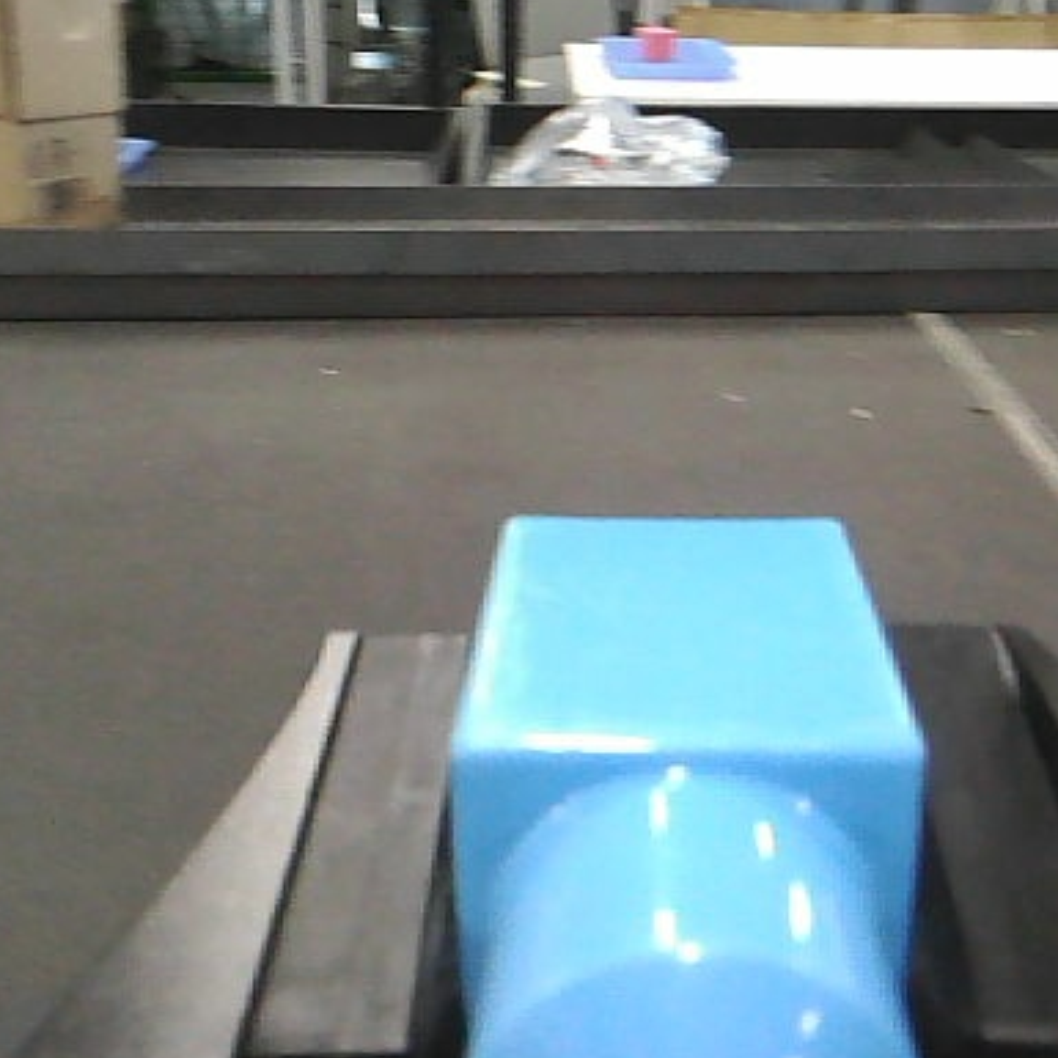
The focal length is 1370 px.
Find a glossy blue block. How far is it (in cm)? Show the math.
Location: (685, 748)
Opposite edges: (454, 789), (921, 794)
Size in pixels = sqrt((921 - 454)**2 + (794 - 789)**2) = 467 px
Actual size ~ 2.9 cm
Depth = focal length * actual size / size in pixels = 1370 * 2.9 / 467 = 8.5 cm
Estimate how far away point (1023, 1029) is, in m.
0.079
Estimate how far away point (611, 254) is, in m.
1.062
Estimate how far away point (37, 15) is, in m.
1.059
